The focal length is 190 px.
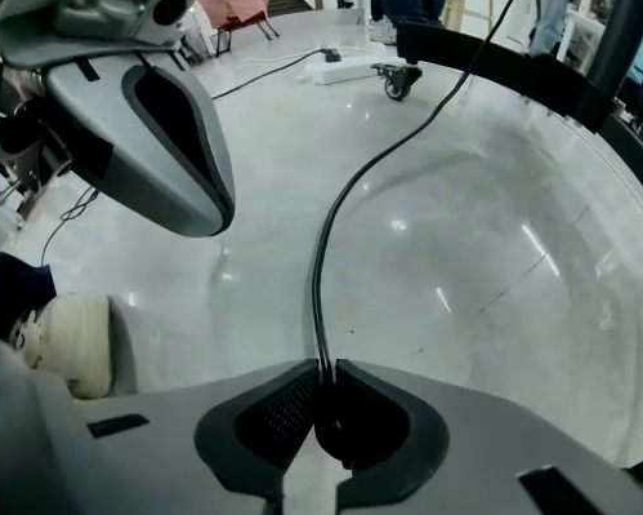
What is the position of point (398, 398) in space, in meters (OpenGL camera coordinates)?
(0.029, -0.054, -0.063)

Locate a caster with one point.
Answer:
(398, 80)

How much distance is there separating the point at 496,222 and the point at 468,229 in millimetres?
41

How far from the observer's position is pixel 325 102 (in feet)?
1.035

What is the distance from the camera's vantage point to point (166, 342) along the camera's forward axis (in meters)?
0.151

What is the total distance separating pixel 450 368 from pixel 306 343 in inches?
4.29

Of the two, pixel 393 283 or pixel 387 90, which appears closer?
pixel 393 283

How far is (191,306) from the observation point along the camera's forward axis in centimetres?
16.4

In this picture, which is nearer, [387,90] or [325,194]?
[325,194]

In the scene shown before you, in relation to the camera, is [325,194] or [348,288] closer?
[348,288]

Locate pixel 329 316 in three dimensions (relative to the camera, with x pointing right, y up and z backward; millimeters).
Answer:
(6, -45, -146)

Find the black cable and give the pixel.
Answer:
(317, 280)

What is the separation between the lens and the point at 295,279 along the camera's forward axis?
16.3 centimetres

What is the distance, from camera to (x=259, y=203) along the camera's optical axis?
209 millimetres

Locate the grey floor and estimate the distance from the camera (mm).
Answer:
(503, 280), 137 mm

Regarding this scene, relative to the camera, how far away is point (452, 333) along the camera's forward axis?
127 millimetres

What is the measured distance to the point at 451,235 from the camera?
162 millimetres

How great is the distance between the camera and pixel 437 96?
0.999 ft

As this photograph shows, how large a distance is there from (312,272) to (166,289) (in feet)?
0.517

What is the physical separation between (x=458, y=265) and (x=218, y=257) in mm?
223
